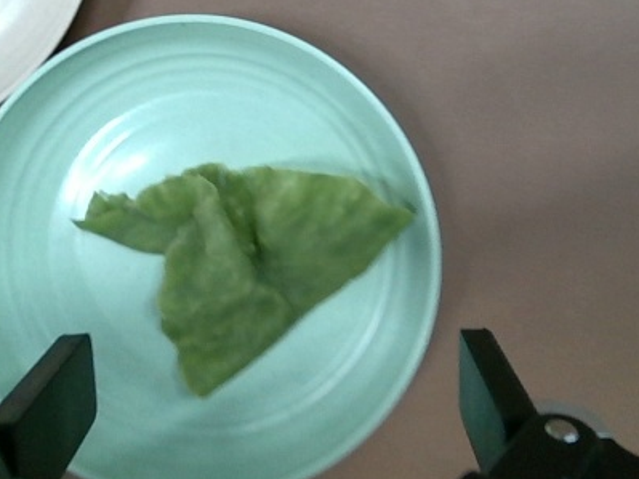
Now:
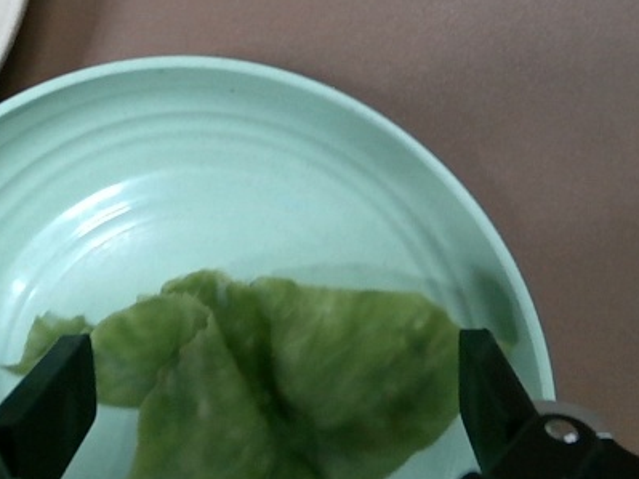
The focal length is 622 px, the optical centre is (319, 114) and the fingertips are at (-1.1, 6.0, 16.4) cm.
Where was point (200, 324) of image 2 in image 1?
[207, 192]
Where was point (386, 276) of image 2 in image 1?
[334, 168]
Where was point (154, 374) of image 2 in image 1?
[175, 229]
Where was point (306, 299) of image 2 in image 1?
[278, 177]
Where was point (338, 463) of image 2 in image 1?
[297, 286]
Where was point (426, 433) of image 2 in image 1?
[355, 267]
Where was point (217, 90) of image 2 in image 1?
[221, 38]
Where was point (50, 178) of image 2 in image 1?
[104, 97]
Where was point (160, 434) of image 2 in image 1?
[179, 267]
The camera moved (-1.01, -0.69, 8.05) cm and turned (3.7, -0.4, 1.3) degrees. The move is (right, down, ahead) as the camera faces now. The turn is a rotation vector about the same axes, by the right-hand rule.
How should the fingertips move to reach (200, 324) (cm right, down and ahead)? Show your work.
In image 1: (207, 192)
Lens distortion: small
Corrected for the turn = (207, 192) rotated by (-3.7, 0.4, -1.3) degrees = (213, 236)
Shift in y = 236 - 324 = -88 px
Pixels from centre = 236 - 114 = 122 px
Depth = (focal length * move down - pixels from centre * move ahead) / shift = (622 * (-0.69) - 122 * 8.05) / (-88) = (-429.18 - 982.1) / (-88) = -1411.28 / (-88) = 16.0 cm
Right of the camera = (x - centre x) * depth / focal length = (200 - 319) * 16.0 / 622 = -3.1 cm
Down from the camera = (y - centre y) * depth / focal length = (324 - 114) * 16.0 / 622 = 5.4 cm
From the fingertips = (right, down, depth) - fingertips = (-3.1, 5.4, 16.0) - (-1.1, 6.0, 16.4) = (-2.0, -0.6, -0.4) cm
Between the fingers? yes
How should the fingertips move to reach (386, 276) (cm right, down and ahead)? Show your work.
In image 1: (334, 168)
Lens distortion: small
Corrected for the turn = (334, 168) rotated by (-3.7, 0.4, -1.3) degrees = (340, 208)
Shift in y = 208 - 276 = -68 px
Pixels from centre = 208 - 114 = 94 px
Depth = (focal length * move down - pixels from centre * move ahead) / shift = (622 * (-0.69) - 94 * 8.05) / (-68) = (-429.18 - 756.7) / (-68) = -1185.88 / (-68) = 17.4 cm
Right of the camera = (x - centre x) * depth / focal length = (386 - 319) * 17.4 / 622 = 1.9 cm
Down from the camera = (y - centre y) * depth / focal length = (276 - 114) * 17.4 / 622 = 4.5 cm
From the fingertips = (right, down, depth) - fingertips = (1.9, 4.5, 17.4) - (-1.1, 6.0, 16.4) = (3.0, -1.5, 1.0) cm
Between the fingers? maybe
